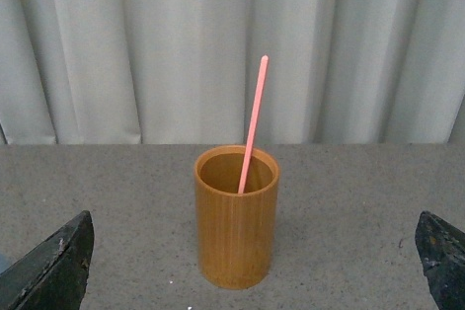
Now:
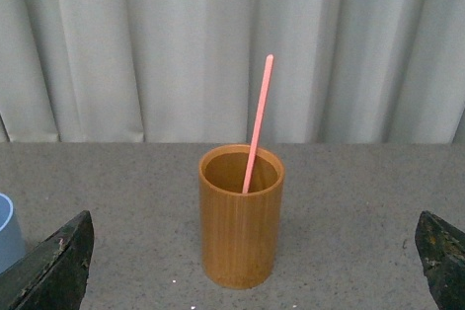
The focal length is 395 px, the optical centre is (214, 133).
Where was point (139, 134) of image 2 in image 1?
[136, 136]
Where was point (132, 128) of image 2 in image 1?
[130, 130]
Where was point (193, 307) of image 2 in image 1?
[189, 308]
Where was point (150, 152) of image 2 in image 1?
[147, 153]
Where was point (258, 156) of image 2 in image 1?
[253, 157]
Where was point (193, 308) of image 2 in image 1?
[189, 309]
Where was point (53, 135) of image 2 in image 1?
[51, 138]
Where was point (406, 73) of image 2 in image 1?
[402, 73]
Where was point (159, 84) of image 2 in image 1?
[156, 86]
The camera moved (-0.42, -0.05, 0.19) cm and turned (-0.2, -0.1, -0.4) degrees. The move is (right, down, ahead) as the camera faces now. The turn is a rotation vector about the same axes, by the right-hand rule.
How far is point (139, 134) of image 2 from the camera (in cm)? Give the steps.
Same point in image 1: (136, 136)
Lens distortion: small
Without the rotation = (136, 136) rotated by (0.2, 0.1, 0.4) degrees = (137, 134)
Disparity in x = 137 − 139 = -2 px, too small to triangulate
Depth ≈ 65.7 cm
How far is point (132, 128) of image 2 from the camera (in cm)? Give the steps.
Same point in image 1: (130, 130)
Lens distortion: small
Without the rotation = (130, 130) rotated by (0.2, 0.1, 0.4) degrees = (131, 128)
Disparity in x = 131 − 132 = -1 px, too small to triangulate
Depth ≈ 64.7 cm
